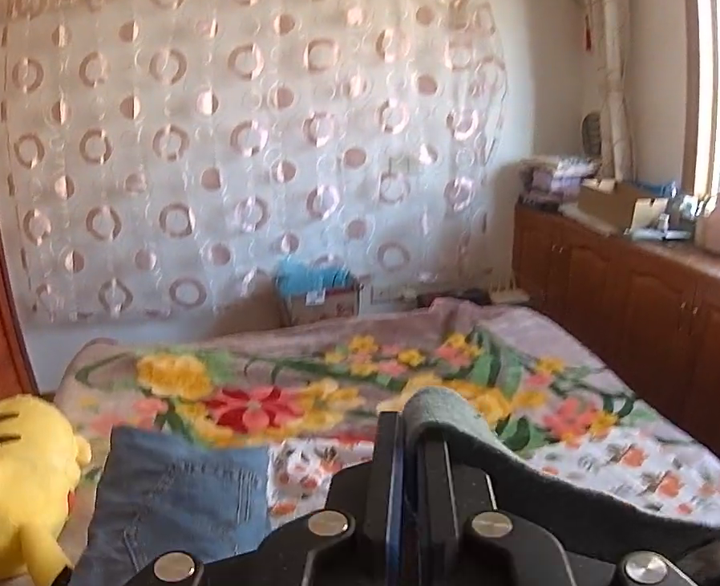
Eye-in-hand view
The yellow plush toy or the surface at (54, 563): which one is nearer the camera?
=> the surface at (54, 563)
Point to a floral blanket, then give the depth in m.
=> (277, 388), 1.22 meters
Locate the cluttered wooden cabinet and estimate the distance from the camera (m).
=> (680, 307), 1.45 meters
